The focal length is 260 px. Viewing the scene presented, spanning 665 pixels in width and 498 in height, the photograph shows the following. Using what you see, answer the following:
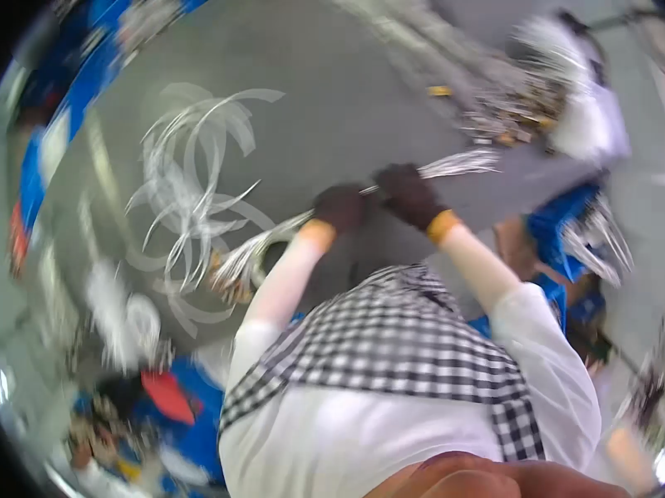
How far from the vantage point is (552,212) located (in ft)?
3.148

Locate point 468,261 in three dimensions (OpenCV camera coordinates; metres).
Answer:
(0.220, 0.020, 0.371)

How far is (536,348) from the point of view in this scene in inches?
7.83

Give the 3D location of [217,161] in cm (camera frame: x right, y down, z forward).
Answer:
(-27.5, -20.4, 53.7)

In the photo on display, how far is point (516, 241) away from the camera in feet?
4.228

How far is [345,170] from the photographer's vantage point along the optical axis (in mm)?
559

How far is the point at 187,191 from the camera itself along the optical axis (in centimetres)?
55.0

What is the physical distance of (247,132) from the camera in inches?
20.55

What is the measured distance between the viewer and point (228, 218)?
1.923ft

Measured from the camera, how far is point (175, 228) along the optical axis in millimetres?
577

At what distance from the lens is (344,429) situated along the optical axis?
0.169 metres

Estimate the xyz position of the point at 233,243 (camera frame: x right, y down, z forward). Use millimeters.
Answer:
(-317, -19, 778)

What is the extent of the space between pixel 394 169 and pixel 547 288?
52.96 inches
